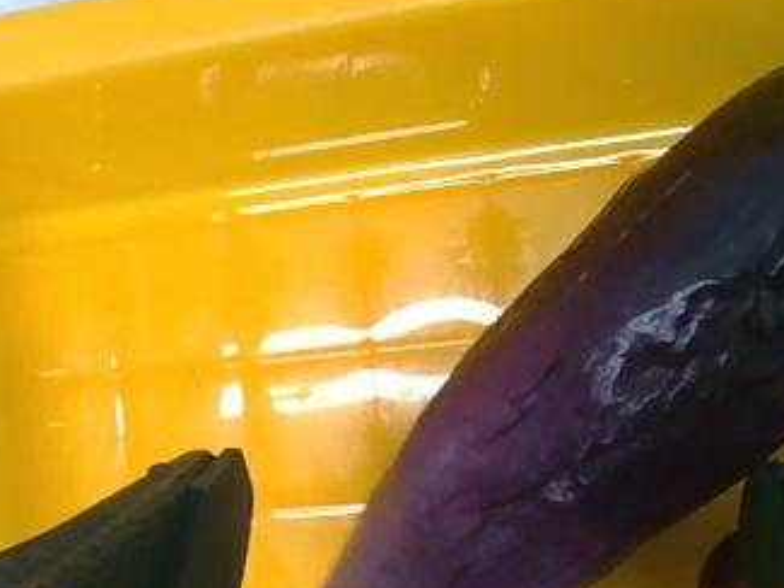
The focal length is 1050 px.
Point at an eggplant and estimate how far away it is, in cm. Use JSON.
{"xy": [773, 251], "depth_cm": 12.2}
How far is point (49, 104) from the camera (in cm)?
15.0
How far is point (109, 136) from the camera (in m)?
0.165
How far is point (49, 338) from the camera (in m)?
0.208
